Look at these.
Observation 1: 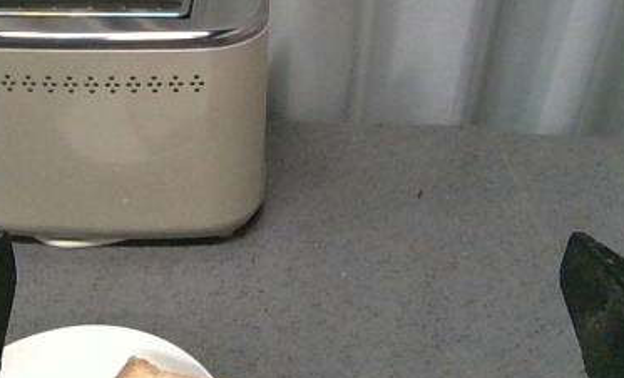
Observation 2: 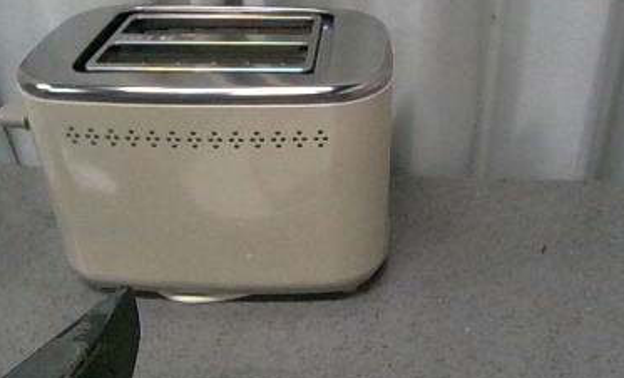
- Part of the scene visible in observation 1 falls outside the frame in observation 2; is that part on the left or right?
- right
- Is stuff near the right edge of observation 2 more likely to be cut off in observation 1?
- no
